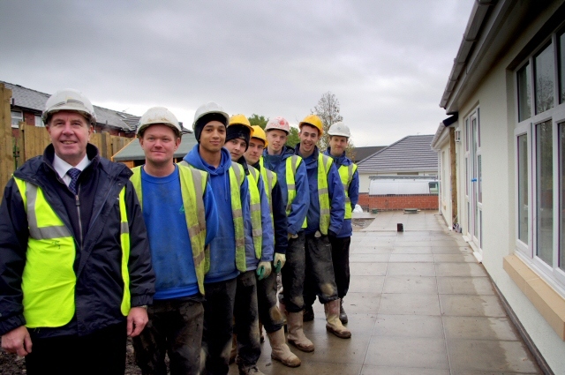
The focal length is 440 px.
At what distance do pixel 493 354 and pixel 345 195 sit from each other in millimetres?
1988

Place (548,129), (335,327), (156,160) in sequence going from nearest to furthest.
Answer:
(156,160)
(548,129)
(335,327)

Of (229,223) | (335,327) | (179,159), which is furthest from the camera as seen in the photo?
(179,159)

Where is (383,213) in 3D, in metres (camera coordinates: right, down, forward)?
(5.01, 1.27, 22.03)

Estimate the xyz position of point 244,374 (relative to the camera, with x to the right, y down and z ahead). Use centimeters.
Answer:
(-29, 146, 346)

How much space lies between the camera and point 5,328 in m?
1.92

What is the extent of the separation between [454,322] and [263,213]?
2648mm

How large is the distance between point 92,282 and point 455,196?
11841mm

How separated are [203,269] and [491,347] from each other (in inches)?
112

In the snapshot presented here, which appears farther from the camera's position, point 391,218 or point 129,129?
point 129,129

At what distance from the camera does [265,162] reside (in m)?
4.28

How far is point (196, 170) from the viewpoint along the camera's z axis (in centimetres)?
283

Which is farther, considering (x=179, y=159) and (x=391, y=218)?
(x=391, y=218)

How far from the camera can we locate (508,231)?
16.4ft

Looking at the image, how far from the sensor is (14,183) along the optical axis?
2.08 metres

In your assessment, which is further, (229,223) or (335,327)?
(335,327)

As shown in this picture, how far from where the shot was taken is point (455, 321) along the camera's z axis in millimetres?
4758

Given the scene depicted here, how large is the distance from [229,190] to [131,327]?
1.19m

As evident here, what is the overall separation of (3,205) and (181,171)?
0.98 meters

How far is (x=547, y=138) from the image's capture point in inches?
147

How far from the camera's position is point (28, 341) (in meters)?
1.99

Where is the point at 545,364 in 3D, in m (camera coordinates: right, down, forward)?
(2.06, 1.39, 3.49)

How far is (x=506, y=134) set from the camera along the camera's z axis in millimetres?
4898
